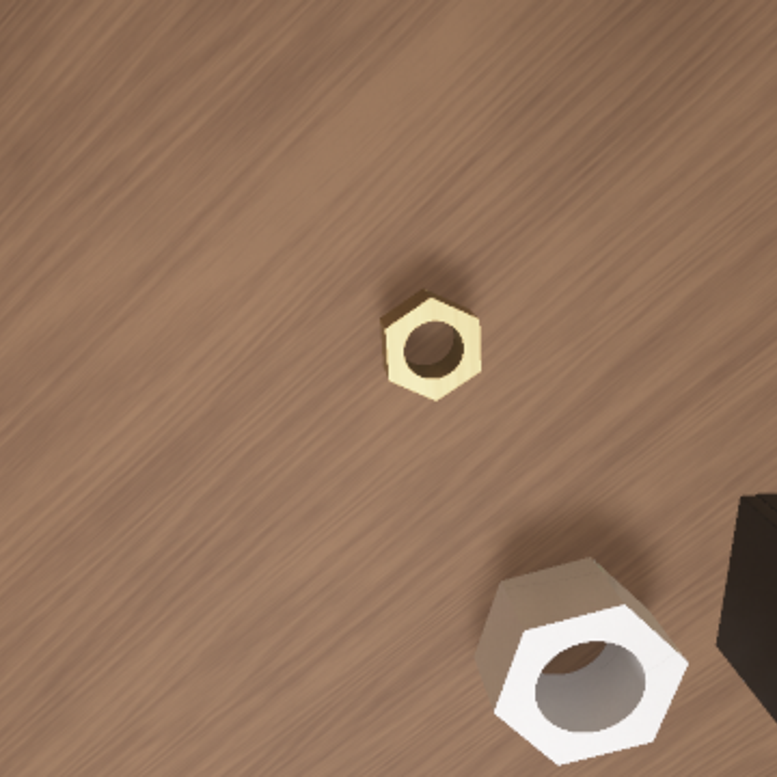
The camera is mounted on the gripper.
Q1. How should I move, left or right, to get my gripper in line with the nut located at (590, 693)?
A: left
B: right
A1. B

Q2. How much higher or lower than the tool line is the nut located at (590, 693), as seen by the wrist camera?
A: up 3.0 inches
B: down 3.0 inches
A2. B

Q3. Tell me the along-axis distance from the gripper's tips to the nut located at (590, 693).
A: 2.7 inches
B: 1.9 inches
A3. A

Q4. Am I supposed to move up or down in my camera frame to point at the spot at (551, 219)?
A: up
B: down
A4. A

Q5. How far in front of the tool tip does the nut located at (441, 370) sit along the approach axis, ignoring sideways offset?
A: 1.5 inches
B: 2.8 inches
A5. B

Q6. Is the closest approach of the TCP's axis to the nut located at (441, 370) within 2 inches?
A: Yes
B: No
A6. A

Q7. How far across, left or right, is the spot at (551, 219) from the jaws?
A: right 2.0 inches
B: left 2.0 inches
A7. A

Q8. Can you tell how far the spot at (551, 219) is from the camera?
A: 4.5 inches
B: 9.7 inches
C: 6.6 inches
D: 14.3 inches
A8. C

